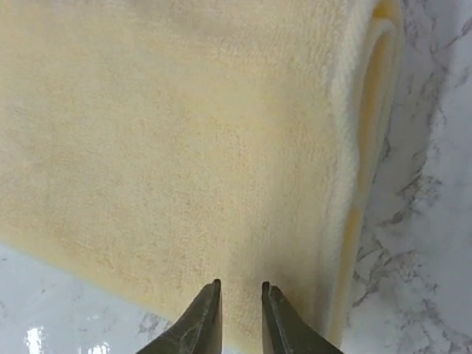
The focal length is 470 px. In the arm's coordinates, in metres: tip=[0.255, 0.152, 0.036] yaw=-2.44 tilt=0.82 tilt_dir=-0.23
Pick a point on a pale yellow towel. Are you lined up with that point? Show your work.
Pale yellow towel: pixel (164, 132)
Spot straight below the gripper: (255, 287)
Gap right in the picture ≈ -0.036 m
Gap up in the picture ≈ 0.049 m
Picture right, in the arm's axes = (cos(yaw), sin(yaw)) = (cos(-2.44), sin(-2.44)) = (-0.764, -0.645)
Picture up, in the arm's axes = (-sin(yaw), cos(yaw)) = (0.645, -0.764)
Move = gap right × picture right + gap up × picture up = -0.036 × (-0.764, -0.645) + 0.049 × (0.645, -0.764) = (0.059, -0.014) m
New position = tip + move = (0.255, 0.152) + (0.059, -0.014) = (0.314, 0.138) m
Distance to move = √(0.059² + (-0.014)²) = 0.061 m
Lined up (within 0.02 m)? 0.061 ≥ 0.02, so no
